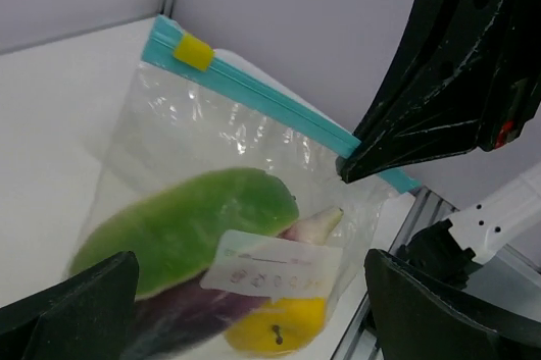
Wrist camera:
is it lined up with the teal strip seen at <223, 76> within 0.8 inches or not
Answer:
No
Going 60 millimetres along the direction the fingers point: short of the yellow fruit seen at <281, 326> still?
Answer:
No
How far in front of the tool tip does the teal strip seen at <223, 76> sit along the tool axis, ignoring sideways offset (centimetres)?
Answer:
6.6 centimetres
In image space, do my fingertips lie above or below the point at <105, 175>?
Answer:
Below
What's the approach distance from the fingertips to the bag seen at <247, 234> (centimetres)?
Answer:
3.2 centimetres
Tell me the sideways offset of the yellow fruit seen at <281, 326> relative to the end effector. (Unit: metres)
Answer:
Right 0.020 metres
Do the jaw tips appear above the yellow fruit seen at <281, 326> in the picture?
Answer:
Yes
